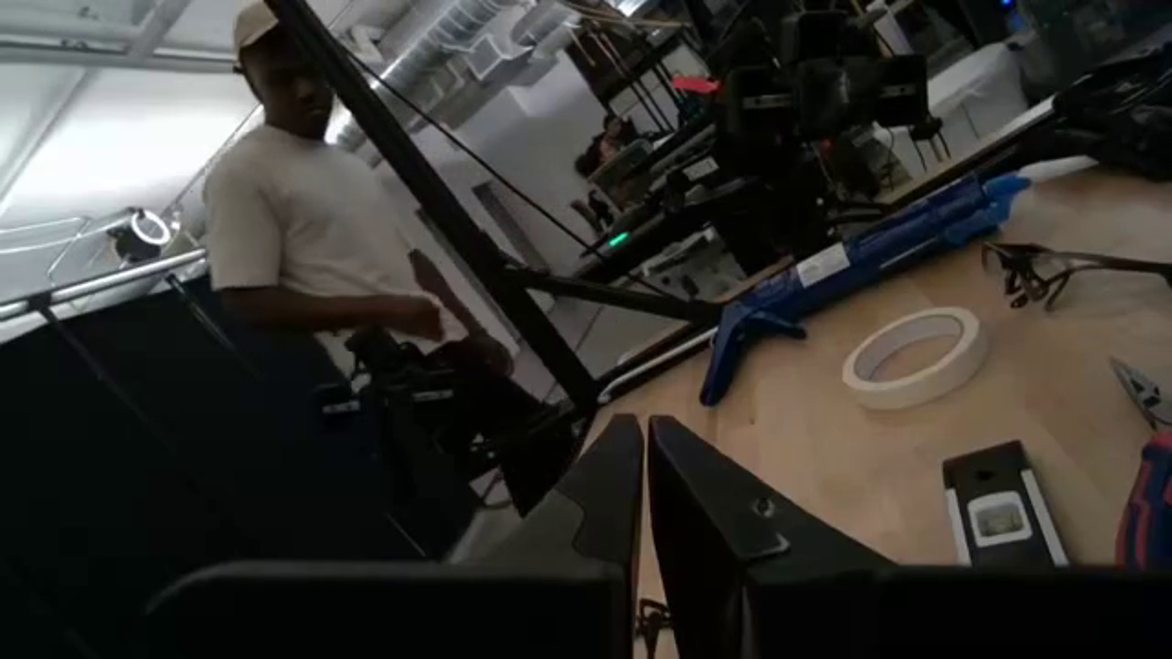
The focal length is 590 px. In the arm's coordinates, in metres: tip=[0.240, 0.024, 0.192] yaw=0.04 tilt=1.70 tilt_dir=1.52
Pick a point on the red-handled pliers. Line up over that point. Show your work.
Red-handled pliers: at (1145, 528)
Going straight down, the gripper lands: below the picture
Error right in the picture ≈ 0.115 m
Error up in the picture ≈ 0.094 m
Picture right, in the arm's axes = (cos(yaw), sin(yaw)) = (cos(0.04), sin(0.04)) = (0.999, 0.040)
Picture up, in the arm's axes = (-sin(yaw), cos(yaw)) = (-0.040, 0.999)
Move = error right × picture right + error up × picture up = 0.115 × (0.999, 0.040) + 0.094 × (-0.040, 0.999) = (0.111, 0.099) m
New position = tip + move = (0.240, 0.024) + (0.111, 0.099) = (0.351, 0.123) m
Distance to move = √(0.111² + 0.099²) = 0.149 m
Lined up already (within 0.02 m)? 0.149 ≥ 0.02, so no
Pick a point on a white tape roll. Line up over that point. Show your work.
White tape roll: at (949, 321)
Going straight down, the gripper lands: below the picture
Error right in the picture ≈ 0.187 m
Error up in the picture ≈ 0.333 m
Picture right, in the arm's axes = (cos(yaw), sin(yaw)) = (cos(0.04), sin(0.04)) = (0.999, 0.040)
Picture up, in the arm's axes = (-sin(yaw), cos(yaw)) = (-0.040, 0.999)
Move = error right × picture right + error up × picture up = 0.187 × (0.999, 0.040) + 0.333 × (-0.040, 0.999) = (0.173, 0.340) m
New position = tip + move = (0.240, 0.024) + (0.173, 0.340) = (0.413, 0.364) m
Distance to move = √(0.173² + 0.340²) = 0.381 m
Lined up already (within 0.02 m)? 0.381 ≥ 0.02, so no
